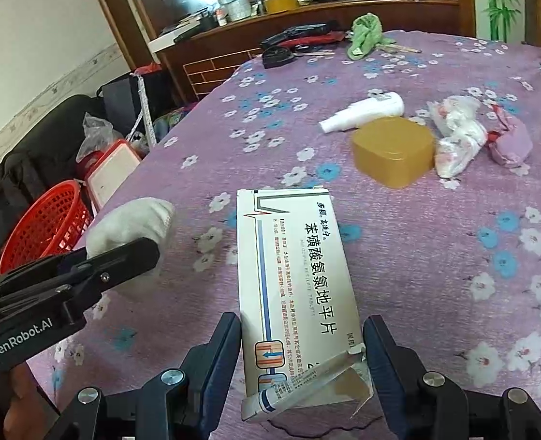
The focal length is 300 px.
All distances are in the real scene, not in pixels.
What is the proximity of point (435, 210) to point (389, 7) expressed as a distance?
0.769 meters

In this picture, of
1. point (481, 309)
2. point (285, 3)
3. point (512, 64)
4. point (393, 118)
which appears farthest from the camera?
point (285, 3)

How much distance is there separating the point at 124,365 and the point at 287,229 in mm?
174

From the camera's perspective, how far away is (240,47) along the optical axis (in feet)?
3.117

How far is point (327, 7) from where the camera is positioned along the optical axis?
710 millimetres

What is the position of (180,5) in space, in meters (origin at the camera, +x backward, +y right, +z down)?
(-1.108, -0.460, -1.032)

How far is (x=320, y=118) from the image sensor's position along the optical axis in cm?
35.5

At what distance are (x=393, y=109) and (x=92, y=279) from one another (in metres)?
0.318

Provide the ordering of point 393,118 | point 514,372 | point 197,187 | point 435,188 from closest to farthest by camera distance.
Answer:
point 514,372
point 435,188
point 393,118
point 197,187

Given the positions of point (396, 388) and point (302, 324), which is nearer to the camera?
point (396, 388)

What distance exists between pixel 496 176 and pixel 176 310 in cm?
29.8

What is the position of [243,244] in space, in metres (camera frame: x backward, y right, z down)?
(-0.142, -0.013, 0.012)

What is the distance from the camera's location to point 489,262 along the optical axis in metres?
0.160

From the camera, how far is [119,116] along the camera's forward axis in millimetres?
1123

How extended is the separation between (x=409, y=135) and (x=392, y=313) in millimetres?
155

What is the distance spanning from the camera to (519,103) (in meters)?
0.276

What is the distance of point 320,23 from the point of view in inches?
22.44

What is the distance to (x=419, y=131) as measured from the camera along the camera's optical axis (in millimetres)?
232

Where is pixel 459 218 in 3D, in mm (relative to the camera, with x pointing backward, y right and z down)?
(-193, 143, -4)

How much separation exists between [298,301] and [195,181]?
9.77 inches

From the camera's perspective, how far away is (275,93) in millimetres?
455

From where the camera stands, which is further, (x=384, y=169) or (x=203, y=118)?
(x=203, y=118)

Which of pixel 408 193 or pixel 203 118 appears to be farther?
pixel 203 118
